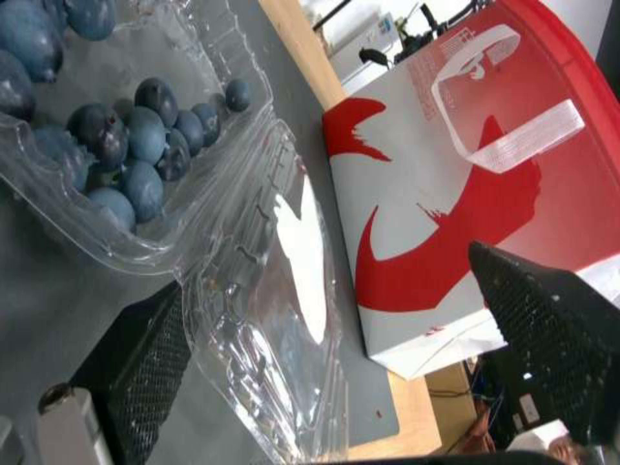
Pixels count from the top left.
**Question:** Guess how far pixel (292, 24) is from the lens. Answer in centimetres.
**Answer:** 53.7 cm

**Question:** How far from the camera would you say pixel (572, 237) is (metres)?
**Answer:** 0.292 m

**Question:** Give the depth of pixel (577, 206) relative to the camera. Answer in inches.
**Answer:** 11.6 in

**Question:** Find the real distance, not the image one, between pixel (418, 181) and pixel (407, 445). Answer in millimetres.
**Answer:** 256 mm

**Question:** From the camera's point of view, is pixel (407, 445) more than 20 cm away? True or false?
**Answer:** True

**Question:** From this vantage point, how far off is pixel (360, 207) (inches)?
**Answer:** 16.3 in

